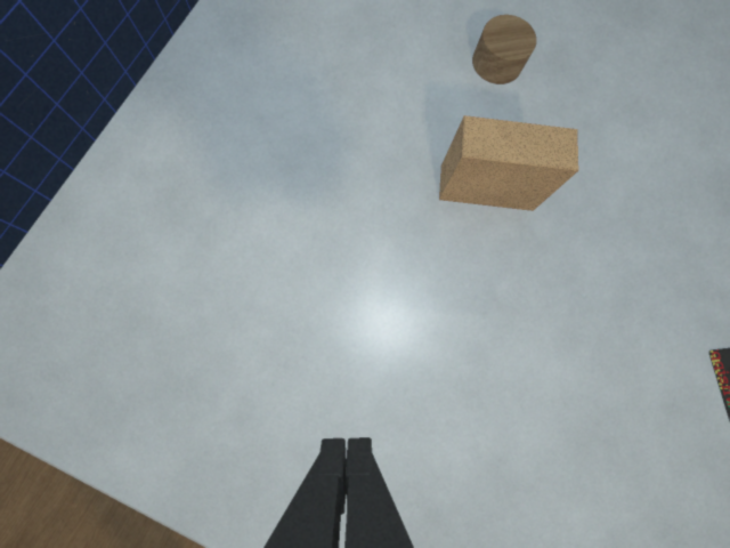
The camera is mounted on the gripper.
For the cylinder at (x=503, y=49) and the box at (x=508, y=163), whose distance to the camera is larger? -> cylinder
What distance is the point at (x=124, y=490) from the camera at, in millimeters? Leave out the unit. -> 285
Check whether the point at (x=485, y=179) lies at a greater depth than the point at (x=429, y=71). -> No
